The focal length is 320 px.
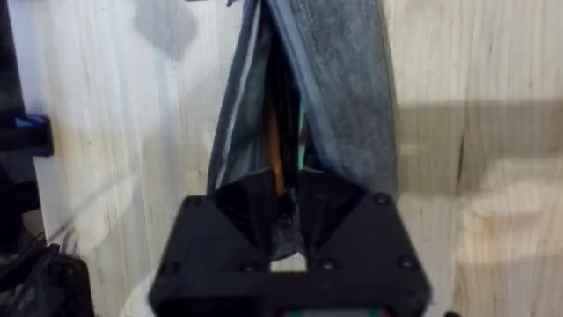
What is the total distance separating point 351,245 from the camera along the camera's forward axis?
11.4 centimetres

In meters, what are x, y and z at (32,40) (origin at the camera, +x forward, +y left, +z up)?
(0.347, 0.273, 0.123)

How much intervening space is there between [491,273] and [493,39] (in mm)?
151

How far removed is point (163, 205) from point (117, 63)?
0.470ft

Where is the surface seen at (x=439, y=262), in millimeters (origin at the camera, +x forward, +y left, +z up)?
(227, -109, -77)

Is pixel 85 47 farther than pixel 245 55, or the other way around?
pixel 85 47

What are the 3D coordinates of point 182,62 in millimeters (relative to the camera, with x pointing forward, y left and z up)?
(280, 89, 80)

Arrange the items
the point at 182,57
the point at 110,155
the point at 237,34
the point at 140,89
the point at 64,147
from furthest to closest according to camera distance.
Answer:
the point at 64,147 → the point at 110,155 → the point at 140,89 → the point at 182,57 → the point at 237,34

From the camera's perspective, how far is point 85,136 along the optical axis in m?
0.341

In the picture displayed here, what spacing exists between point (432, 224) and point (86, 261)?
14.79 inches

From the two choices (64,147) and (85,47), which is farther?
(64,147)

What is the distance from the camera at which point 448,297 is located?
22.8 cm

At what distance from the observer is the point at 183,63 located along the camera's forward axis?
280 millimetres

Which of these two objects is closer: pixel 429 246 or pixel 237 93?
pixel 237 93

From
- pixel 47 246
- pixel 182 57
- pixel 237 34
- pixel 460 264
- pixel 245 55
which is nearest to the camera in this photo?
pixel 245 55

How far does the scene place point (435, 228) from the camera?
0.224m

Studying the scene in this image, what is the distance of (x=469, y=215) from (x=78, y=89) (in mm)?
373

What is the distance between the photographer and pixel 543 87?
0.619ft

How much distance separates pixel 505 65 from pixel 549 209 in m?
0.092

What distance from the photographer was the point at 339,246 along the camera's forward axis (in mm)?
113

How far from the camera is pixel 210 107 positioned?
0.910ft

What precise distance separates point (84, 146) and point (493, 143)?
37.4 cm

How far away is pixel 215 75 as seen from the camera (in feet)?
0.886
